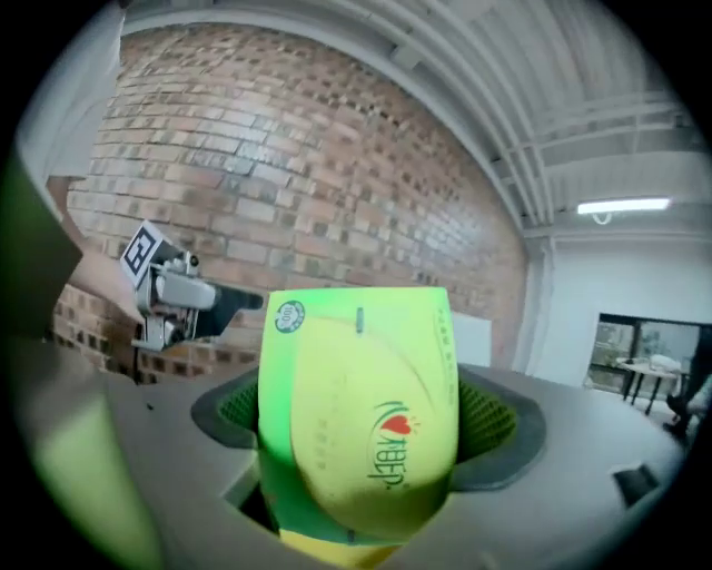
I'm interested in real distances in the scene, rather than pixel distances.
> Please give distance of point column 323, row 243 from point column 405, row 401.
Around 495 mm.
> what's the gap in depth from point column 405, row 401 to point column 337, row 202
Around 451 mm.
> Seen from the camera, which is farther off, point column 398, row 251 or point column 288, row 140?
Point column 398, row 251.
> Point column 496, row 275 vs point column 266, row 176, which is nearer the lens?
Point column 266, row 176.
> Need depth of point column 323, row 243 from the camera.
Around 516 mm.
